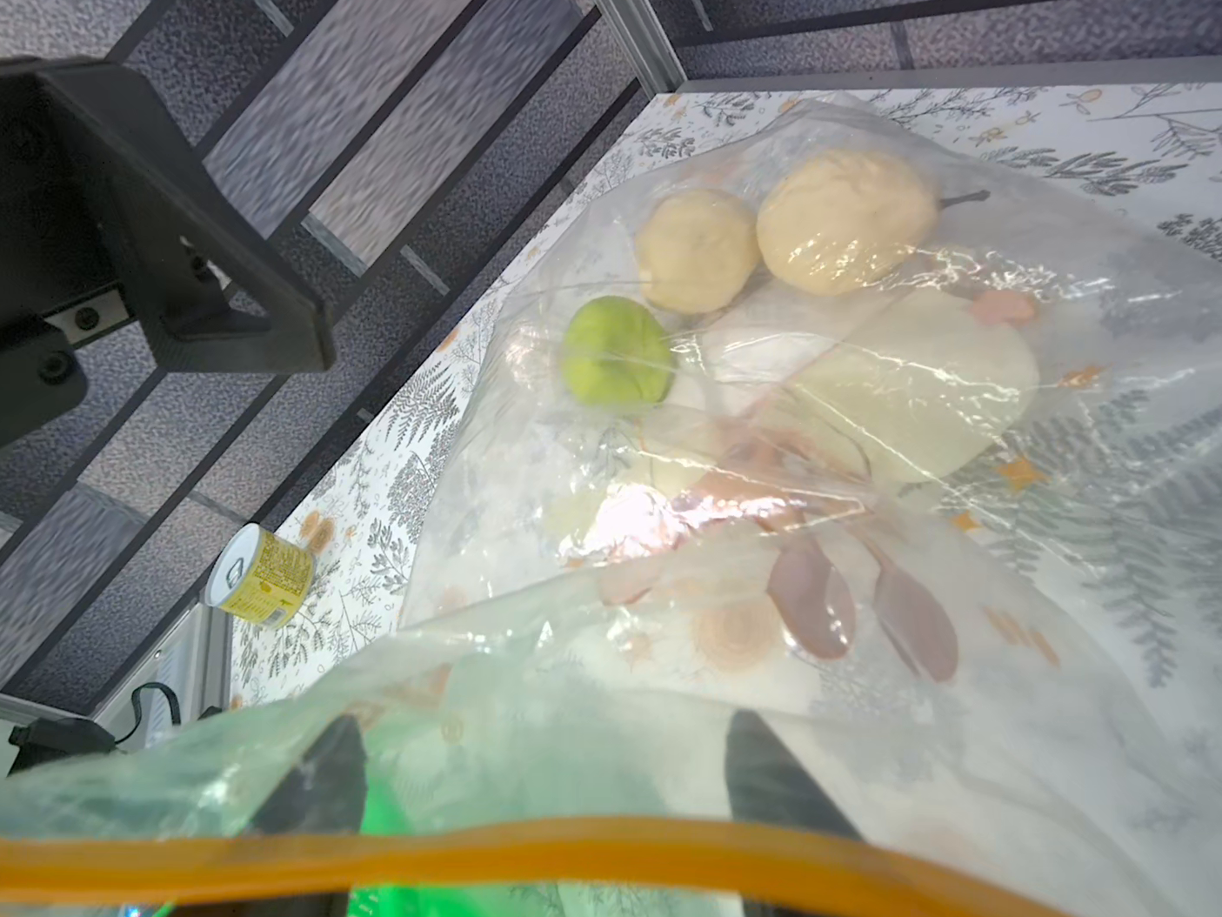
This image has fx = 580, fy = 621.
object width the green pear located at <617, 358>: 69 mm
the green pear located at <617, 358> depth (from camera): 350 mm
